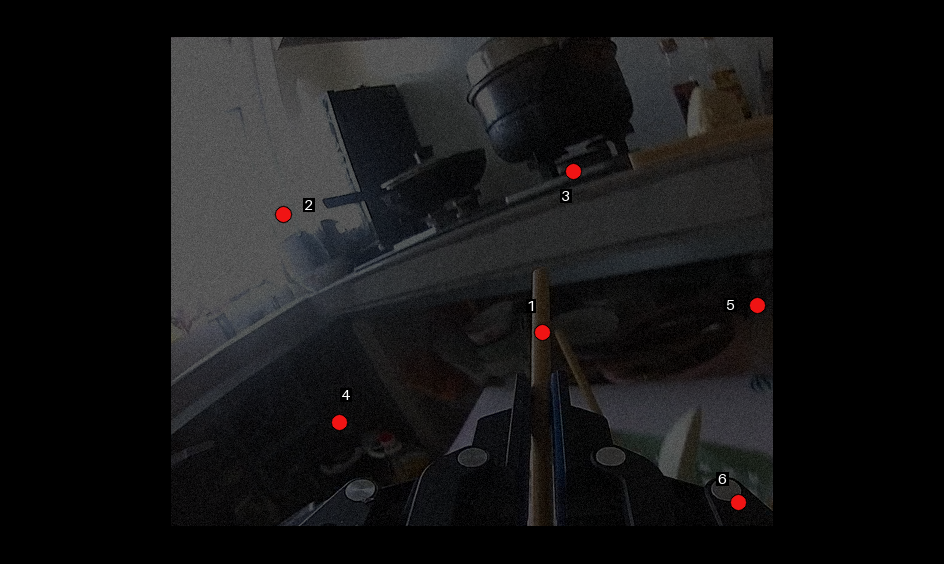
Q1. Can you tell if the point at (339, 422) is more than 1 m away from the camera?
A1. Yes

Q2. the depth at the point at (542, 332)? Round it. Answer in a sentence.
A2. It's about 0.14 m away.

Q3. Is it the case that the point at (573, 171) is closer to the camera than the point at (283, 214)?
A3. Yes

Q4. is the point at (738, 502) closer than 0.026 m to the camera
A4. No

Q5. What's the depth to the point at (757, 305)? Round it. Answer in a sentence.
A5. That's 0.41 m.

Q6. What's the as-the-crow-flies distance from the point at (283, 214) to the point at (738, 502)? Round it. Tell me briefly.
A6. Roughly 1.94 m in a straight line.

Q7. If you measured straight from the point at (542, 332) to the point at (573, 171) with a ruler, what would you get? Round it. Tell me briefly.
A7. Estimated: 0.49 m.

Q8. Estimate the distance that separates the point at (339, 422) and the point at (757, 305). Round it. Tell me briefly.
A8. 1.43 m or so.

